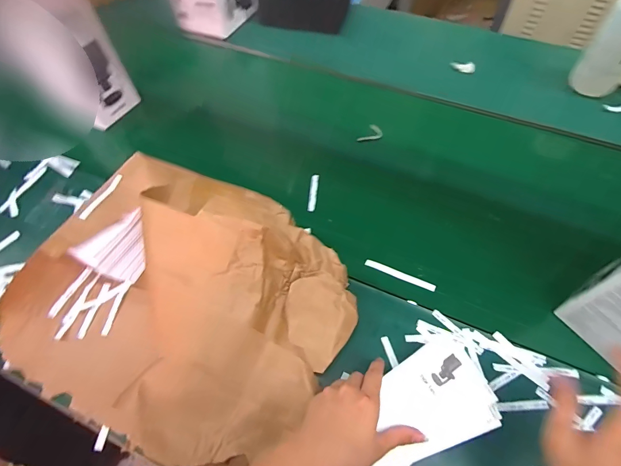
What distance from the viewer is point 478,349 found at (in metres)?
0.501

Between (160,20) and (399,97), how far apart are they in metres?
0.802

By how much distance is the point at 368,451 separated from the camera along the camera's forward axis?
0.354m

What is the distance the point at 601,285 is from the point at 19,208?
995mm

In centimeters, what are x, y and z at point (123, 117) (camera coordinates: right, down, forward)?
(-44.5, -27.4, 87.0)

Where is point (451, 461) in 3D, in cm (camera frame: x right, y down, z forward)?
(18.3, 29.6, 43.2)

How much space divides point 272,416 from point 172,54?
1.253m

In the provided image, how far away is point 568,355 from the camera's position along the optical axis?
1.634ft

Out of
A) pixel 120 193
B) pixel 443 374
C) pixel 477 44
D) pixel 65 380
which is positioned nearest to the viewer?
pixel 443 374

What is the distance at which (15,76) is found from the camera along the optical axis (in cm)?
78.5

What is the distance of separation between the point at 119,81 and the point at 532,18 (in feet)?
5.949

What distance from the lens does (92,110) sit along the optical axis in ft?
2.635

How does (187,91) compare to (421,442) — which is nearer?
(421,442)

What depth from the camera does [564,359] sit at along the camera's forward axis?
500 millimetres

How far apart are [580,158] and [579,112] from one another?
0.111m

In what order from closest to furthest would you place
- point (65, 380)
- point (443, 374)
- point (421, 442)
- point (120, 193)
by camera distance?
point (421, 442) < point (443, 374) < point (65, 380) < point (120, 193)

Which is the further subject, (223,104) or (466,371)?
(223,104)

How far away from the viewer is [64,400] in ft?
1.683

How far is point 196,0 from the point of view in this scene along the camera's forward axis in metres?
0.983

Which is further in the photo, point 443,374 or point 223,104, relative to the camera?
point 223,104

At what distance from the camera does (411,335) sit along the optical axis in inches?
20.40

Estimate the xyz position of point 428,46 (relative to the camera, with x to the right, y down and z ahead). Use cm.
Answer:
(35.3, -55.4, 105.2)

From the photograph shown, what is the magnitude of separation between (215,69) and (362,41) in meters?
0.611
